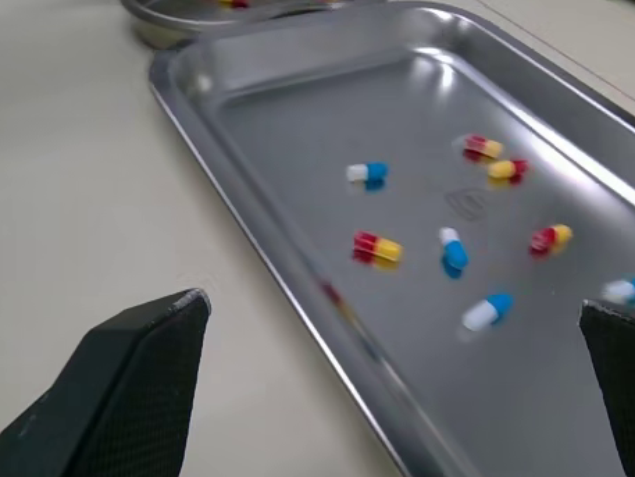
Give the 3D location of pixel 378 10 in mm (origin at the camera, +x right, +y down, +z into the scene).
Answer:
(37, -136, 333)

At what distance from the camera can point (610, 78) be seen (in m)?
0.350

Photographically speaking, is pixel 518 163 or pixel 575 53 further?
pixel 575 53

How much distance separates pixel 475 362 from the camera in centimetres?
18.5

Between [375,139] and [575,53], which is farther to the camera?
[575,53]

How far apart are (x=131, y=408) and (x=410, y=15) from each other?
0.325 meters

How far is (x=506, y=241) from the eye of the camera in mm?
232

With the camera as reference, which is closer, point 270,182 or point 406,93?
point 270,182

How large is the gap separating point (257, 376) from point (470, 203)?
0.129m

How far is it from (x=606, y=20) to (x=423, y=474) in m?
0.418

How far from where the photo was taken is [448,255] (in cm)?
22.2

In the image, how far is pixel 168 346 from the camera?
0.082 m

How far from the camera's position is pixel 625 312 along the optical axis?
8.7cm

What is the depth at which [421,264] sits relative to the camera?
219mm

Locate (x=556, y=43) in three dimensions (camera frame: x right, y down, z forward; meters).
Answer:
(0.169, -0.138, 0.382)

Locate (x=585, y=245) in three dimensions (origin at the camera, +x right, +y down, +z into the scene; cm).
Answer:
(11.8, 0.3, 23.1)

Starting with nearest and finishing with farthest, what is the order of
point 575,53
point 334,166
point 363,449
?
point 363,449, point 334,166, point 575,53

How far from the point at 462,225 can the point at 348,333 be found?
9.4 cm

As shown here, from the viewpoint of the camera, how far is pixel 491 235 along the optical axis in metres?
0.234

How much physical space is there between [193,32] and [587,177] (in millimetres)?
227

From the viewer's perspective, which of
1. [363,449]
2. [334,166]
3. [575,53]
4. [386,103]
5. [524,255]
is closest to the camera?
[363,449]

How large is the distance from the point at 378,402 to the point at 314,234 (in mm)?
93

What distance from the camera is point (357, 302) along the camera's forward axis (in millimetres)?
201
